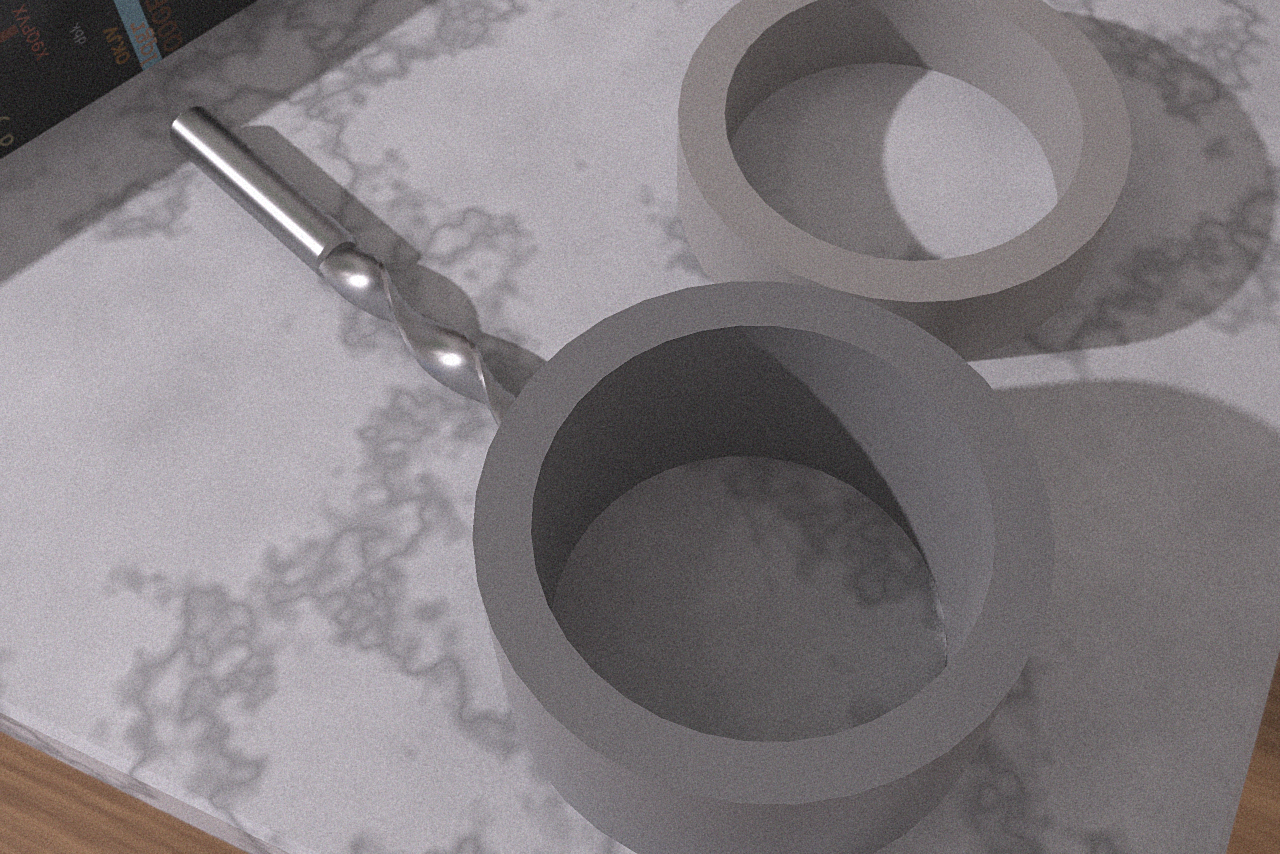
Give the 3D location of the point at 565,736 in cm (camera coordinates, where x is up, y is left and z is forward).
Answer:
(-4.8, 1.2, 23.5)

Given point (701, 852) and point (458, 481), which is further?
point (458, 481)

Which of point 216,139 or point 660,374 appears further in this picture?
point 216,139

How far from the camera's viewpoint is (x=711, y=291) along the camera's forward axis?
0.888 feet

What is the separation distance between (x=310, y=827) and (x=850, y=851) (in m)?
0.096

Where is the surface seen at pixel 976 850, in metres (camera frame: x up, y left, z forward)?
(-0.075, -0.060, 0.268)

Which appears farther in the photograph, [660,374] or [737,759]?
[660,374]

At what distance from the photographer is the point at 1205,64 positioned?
1.182 ft

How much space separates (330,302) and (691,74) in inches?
3.66

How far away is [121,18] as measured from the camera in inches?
13.67

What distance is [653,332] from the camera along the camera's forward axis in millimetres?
266

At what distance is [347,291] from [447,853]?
122mm

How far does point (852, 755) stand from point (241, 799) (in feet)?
0.380

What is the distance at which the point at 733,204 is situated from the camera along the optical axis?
311 mm

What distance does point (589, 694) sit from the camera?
23.3cm

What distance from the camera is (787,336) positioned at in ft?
0.882

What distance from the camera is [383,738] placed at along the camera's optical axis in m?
0.280

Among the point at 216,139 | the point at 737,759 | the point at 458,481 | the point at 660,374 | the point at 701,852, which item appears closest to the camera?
the point at 737,759

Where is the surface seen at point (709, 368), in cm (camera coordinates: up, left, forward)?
(1.1, -1.3, 27.8)

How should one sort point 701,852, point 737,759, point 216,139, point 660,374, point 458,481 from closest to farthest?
1. point 737,759
2. point 701,852
3. point 660,374
4. point 458,481
5. point 216,139

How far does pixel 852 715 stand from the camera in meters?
0.281

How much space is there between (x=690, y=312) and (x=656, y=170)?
0.285 ft

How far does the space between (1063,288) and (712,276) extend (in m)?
0.074
